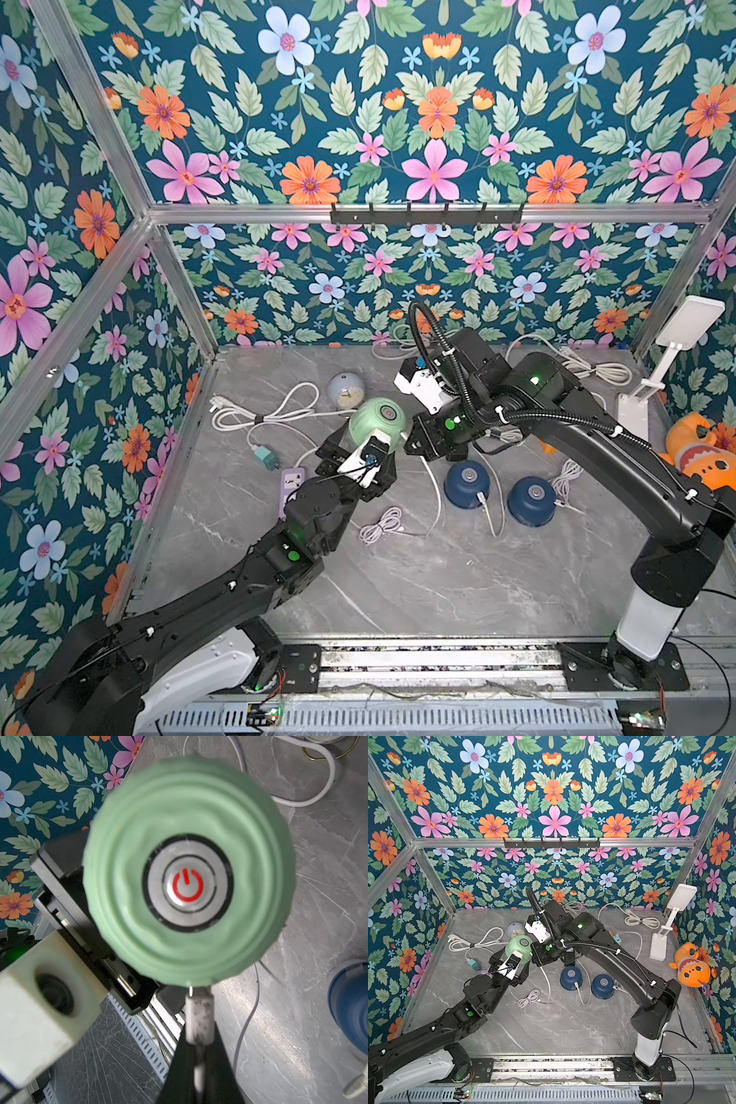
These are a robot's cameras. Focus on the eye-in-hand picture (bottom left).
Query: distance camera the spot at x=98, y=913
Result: ~7.2 centimeters
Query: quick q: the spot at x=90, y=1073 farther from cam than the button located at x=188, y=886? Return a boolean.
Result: True
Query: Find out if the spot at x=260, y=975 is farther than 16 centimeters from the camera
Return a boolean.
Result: True
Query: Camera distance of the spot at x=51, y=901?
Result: ~13.5 centimeters
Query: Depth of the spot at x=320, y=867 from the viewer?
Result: ~30.9 centimeters
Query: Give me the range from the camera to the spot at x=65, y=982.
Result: ~8.6 centimeters
